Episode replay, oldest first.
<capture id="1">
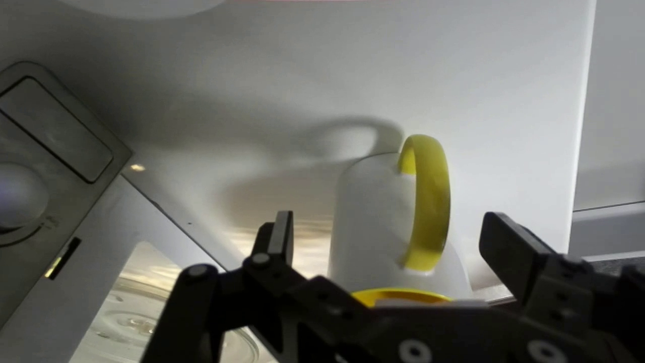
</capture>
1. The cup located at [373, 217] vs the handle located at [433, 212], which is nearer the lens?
The handle
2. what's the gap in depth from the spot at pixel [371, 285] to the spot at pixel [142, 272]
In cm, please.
13.9 cm
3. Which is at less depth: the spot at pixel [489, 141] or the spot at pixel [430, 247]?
The spot at pixel [430, 247]
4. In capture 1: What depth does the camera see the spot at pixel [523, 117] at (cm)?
19.5 cm
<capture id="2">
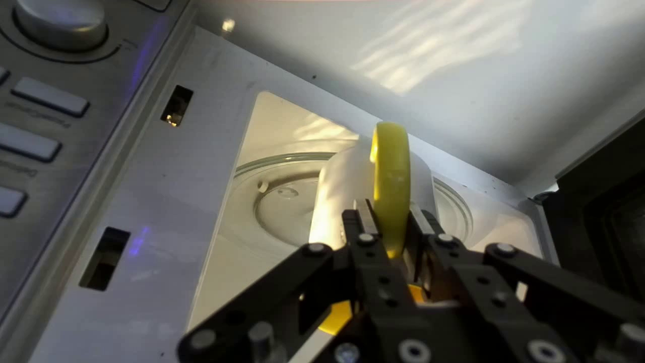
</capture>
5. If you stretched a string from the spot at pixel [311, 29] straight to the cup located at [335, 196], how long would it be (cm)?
12.2 cm
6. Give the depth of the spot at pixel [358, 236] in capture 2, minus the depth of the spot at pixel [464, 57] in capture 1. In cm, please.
-4.7 cm
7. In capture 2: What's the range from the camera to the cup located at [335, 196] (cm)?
19.5 cm
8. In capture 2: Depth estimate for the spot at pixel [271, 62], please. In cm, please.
26.3 cm
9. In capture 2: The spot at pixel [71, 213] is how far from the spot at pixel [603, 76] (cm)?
32.5 cm
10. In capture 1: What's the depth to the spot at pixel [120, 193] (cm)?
24.9 cm
